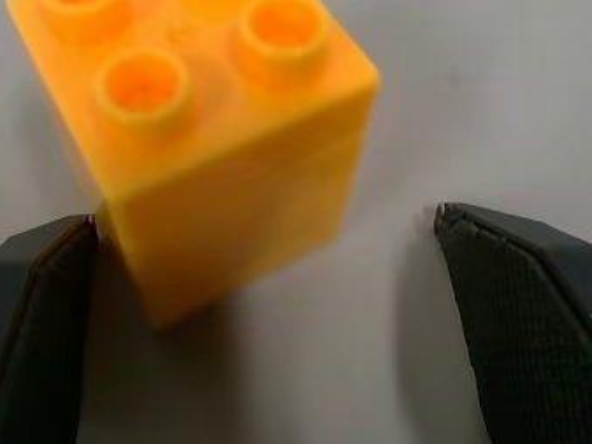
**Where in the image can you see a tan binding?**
There isn't a tan binding in this view.

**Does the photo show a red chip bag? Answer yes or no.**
No.

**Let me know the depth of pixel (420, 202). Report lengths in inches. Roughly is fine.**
4 in.

